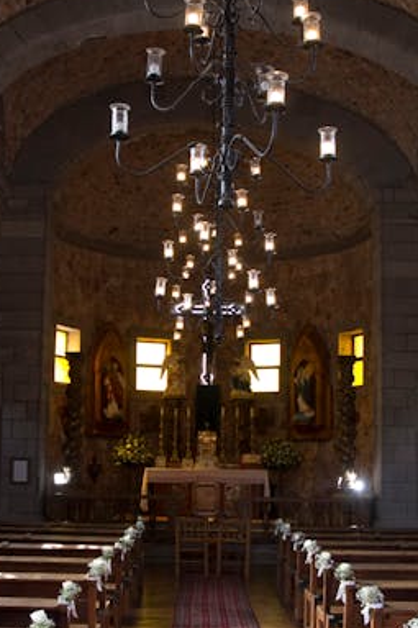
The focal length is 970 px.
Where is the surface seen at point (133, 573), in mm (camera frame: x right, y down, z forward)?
(-954, 3280, 12080)

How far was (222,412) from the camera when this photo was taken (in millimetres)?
21992

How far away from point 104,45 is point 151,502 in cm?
875

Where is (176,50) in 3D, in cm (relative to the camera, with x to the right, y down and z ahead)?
(-59, -471, 1749)

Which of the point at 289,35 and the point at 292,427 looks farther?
the point at 292,427

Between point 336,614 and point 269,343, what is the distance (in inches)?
564

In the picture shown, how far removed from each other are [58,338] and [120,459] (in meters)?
2.89

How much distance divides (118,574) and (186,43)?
10470 millimetres

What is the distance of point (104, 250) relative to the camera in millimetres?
21721

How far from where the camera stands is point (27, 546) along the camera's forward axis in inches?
376

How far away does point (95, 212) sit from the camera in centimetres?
2178

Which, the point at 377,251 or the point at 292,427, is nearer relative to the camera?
the point at 377,251

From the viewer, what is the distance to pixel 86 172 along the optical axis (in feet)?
69.3

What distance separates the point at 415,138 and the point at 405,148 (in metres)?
0.38

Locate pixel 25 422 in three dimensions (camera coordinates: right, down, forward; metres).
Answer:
(-3.24, 1.91, 16.89)

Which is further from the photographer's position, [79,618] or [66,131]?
[66,131]

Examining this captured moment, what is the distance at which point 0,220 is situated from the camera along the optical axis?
57.5ft

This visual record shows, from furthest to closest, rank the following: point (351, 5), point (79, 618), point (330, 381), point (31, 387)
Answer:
point (330, 381), point (31, 387), point (351, 5), point (79, 618)

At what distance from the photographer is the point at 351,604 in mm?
7336

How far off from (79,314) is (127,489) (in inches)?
157

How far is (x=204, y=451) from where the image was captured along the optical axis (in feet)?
59.8

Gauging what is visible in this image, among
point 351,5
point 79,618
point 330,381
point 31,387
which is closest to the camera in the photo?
point 79,618

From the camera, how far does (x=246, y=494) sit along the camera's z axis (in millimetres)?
16379
